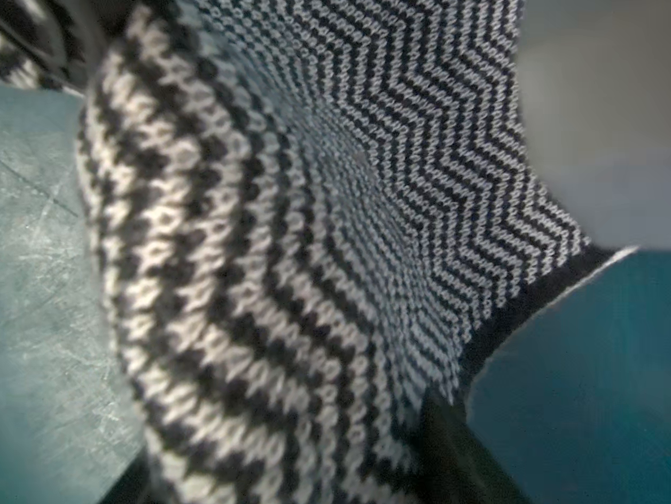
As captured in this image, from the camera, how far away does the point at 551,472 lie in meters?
0.245

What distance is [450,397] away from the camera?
187 millimetres

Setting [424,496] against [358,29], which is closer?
[424,496]

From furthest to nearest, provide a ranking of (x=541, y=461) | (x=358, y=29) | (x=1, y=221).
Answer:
(x=541, y=461) → (x=358, y=29) → (x=1, y=221)

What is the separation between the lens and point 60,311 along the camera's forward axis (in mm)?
151

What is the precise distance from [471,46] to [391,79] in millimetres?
47

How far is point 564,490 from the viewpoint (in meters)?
0.249

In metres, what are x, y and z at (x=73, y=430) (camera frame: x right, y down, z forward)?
(-0.117, 0.073, 0.158)

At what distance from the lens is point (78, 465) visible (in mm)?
160

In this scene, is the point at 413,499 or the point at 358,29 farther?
the point at 358,29

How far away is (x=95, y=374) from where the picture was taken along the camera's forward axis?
15.8 cm

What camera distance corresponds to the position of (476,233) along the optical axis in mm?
200

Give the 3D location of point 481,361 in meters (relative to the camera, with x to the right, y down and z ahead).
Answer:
(0.080, 0.055, 0.215)

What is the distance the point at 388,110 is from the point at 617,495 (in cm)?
27.4

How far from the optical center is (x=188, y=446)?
5.7 centimetres

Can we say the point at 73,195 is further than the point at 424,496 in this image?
Yes

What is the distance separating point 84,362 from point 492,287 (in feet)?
0.679

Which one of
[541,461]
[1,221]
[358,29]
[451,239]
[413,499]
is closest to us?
[413,499]

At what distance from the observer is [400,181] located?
0.186m

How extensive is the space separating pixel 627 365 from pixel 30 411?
33.9cm

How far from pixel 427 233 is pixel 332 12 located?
114 millimetres

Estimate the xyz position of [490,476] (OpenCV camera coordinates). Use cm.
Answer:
(3.0, 4.0, 7.8)
